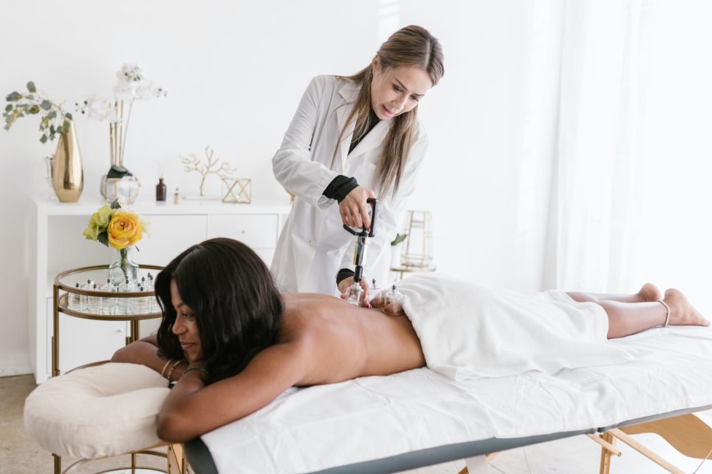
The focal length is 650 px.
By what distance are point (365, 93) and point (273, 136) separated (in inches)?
62.6

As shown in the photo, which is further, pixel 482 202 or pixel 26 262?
pixel 482 202

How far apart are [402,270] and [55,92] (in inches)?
75.9

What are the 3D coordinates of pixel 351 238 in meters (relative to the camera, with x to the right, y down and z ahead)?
(-0.01, 0.00, 1.97)

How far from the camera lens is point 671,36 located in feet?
10.8

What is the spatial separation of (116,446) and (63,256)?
218cm

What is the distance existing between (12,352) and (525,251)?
3024mm

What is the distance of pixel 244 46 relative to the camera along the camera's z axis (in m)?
3.31

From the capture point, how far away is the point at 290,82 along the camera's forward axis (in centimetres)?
344

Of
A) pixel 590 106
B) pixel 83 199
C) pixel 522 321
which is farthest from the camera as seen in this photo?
pixel 590 106

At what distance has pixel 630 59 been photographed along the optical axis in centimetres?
351

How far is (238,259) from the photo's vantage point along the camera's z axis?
1.27 meters

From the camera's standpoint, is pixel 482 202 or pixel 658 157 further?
pixel 482 202

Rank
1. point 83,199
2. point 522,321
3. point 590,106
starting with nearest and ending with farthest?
point 522,321 → point 83,199 → point 590,106

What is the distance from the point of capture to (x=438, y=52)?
1771 millimetres

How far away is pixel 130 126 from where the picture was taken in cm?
310

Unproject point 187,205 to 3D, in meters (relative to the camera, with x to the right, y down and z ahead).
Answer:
(-0.78, -0.15, 3.01)

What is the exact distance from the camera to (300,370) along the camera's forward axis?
126 centimetres

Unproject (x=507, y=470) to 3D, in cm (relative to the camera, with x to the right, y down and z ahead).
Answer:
(55, 85, 238)

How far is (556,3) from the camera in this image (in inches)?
161

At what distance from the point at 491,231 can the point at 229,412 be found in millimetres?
3239

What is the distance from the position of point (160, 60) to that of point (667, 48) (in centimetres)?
254

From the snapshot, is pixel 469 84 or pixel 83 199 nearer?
pixel 83 199
